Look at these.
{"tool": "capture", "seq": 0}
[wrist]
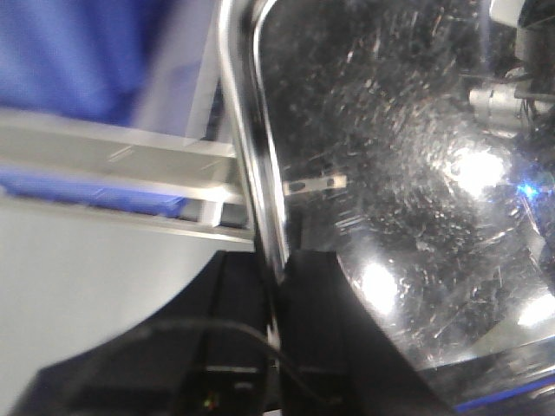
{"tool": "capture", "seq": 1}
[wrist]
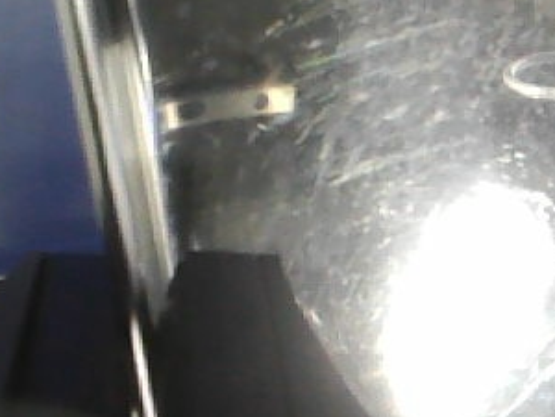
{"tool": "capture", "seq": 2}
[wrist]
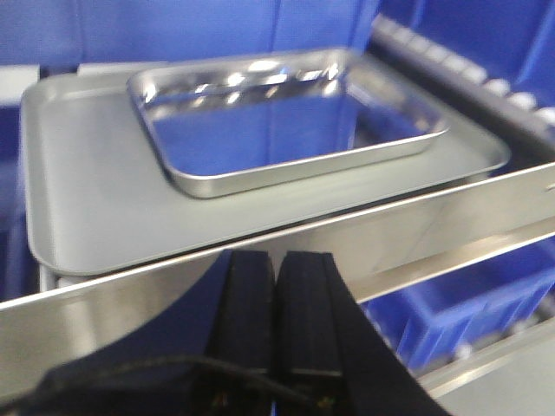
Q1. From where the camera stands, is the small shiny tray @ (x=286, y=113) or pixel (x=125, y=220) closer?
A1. pixel (x=125, y=220)

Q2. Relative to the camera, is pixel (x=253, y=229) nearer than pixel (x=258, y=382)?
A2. no

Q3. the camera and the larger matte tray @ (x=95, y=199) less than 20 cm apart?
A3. no

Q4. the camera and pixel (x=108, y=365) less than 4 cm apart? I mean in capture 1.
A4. no

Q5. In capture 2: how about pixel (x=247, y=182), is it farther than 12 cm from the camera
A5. yes

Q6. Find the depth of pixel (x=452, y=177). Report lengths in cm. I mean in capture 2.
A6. about 35 cm

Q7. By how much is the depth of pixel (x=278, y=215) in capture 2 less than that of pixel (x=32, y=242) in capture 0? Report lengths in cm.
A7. 84 cm

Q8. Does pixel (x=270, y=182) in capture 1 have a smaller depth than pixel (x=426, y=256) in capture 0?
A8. yes

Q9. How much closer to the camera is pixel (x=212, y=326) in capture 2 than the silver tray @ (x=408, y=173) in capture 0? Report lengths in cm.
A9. 7 cm

